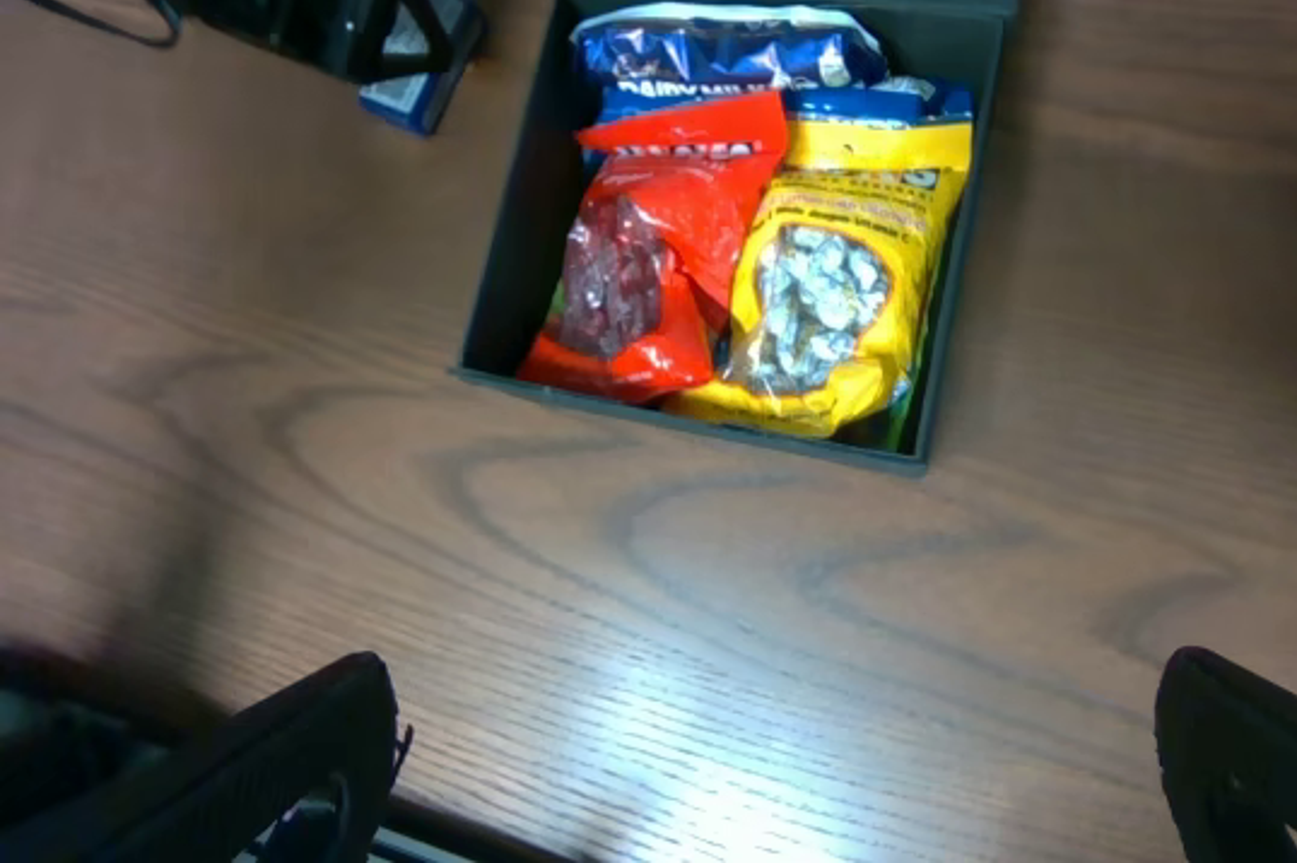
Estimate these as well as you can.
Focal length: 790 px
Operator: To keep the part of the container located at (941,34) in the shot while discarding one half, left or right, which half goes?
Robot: Left
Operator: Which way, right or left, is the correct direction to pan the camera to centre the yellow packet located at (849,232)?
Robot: Right
